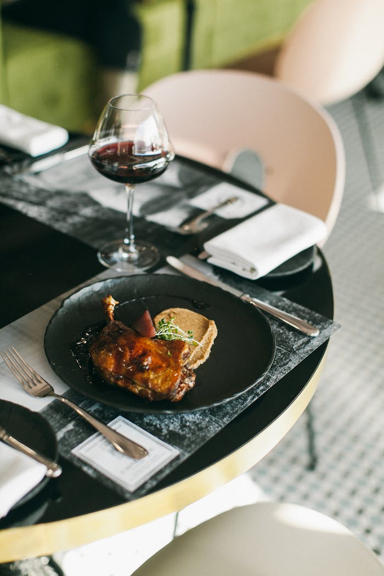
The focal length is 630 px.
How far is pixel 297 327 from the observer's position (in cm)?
73

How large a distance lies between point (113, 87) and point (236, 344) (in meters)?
2.15

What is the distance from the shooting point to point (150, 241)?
0.89 m

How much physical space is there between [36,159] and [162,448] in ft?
2.21

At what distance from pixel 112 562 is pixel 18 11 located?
2.39 m

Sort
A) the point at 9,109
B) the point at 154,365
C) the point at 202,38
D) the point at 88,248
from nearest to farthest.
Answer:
the point at 154,365, the point at 88,248, the point at 9,109, the point at 202,38

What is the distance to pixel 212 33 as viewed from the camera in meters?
3.13

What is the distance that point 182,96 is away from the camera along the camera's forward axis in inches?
58.9

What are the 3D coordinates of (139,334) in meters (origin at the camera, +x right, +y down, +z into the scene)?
(-0.05, 0.05, 0.64)

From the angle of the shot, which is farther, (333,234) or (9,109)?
(333,234)

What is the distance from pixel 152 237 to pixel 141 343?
1.04 ft

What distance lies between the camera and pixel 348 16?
1.94 metres

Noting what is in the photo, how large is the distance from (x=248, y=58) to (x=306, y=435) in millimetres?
2627

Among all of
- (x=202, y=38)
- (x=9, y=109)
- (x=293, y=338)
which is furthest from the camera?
(x=202, y=38)

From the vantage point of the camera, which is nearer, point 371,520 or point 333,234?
point 371,520

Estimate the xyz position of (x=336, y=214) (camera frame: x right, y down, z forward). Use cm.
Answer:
(27, -14, 118)

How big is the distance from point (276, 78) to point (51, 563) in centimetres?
169

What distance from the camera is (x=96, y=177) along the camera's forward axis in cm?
106

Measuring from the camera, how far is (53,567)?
3.45 ft

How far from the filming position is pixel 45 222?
0.92 m

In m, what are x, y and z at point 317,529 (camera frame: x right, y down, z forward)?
(0.15, 0.29, 0.75)

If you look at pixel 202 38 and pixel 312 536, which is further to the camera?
pixel 202 38

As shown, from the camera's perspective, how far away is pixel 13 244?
866 mm
